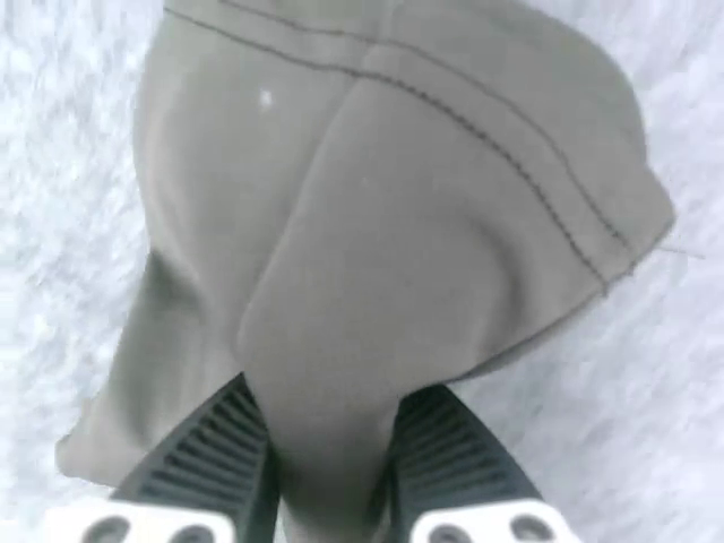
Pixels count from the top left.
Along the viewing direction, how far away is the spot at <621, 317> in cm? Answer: 17.0
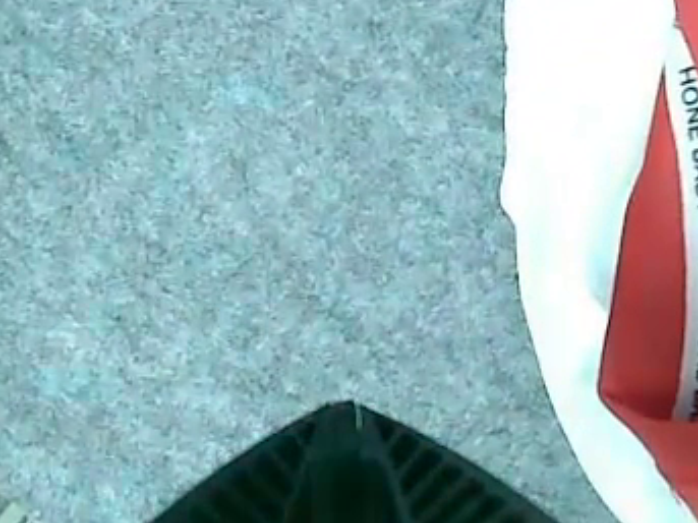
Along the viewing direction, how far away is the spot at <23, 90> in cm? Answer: 23.9
